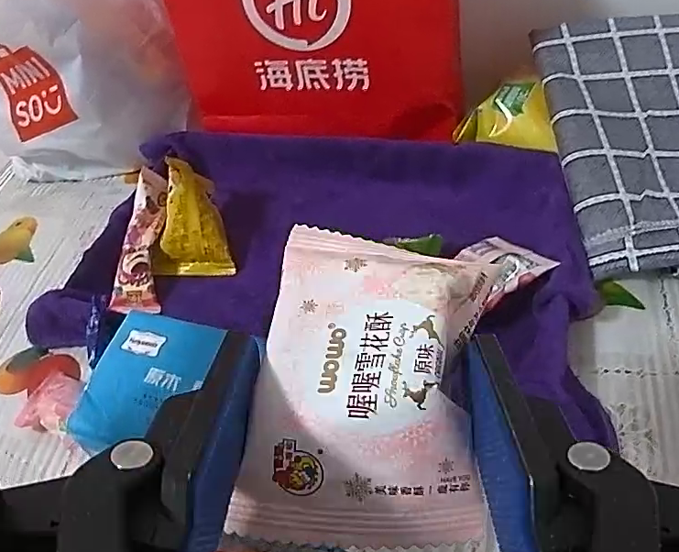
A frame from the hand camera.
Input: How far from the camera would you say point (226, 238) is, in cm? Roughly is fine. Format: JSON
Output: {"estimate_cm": 41}
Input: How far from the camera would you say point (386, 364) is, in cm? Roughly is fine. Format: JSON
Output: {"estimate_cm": 11}
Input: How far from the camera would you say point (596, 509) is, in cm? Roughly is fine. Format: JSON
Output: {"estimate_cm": 7}
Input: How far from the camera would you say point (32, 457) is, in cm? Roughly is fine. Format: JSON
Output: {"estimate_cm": 32}
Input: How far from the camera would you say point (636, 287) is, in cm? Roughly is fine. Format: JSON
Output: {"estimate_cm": 34}
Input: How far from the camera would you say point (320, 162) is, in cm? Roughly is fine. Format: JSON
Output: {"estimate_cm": 46}
